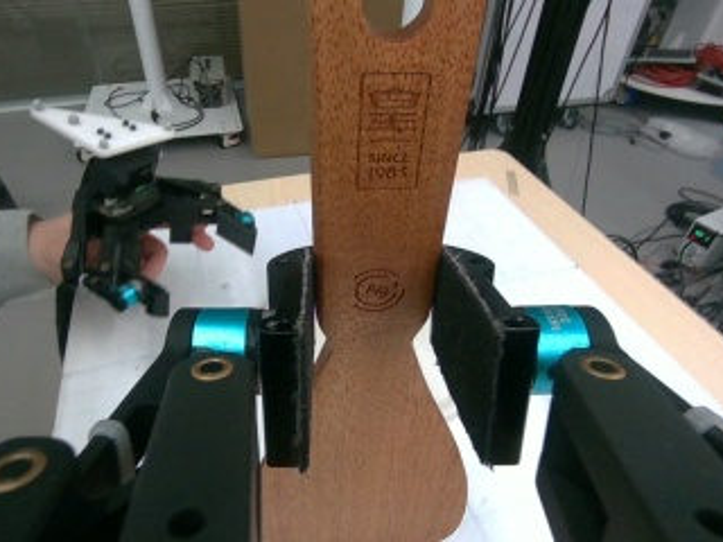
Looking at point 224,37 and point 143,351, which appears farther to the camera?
point 224,37

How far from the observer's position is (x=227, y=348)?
0.257ft

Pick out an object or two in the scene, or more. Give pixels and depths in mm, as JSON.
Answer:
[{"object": "wooden spatula", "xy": [387, 226], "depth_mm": 93}]

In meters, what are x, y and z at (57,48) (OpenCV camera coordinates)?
(-1.330, -0.976, 2.038)

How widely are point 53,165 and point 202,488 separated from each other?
2115 millimetres

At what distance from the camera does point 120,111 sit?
1925 mm

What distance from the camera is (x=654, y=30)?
2.544 meters

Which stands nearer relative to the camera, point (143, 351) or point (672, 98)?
point (143, 351)

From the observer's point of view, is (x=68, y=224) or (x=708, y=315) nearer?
(x=68, y=224)

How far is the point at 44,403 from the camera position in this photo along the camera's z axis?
42.31 inches

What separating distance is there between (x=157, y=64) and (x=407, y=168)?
2098 mm

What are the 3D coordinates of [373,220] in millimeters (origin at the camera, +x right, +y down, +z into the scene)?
(2, -10, 92)

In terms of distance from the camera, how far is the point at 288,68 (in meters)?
1.724

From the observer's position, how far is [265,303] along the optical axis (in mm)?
463

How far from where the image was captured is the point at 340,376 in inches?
4.50

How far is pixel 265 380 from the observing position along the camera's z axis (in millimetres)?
76

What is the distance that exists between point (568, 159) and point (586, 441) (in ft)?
7.375

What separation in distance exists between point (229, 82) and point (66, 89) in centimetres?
76.0
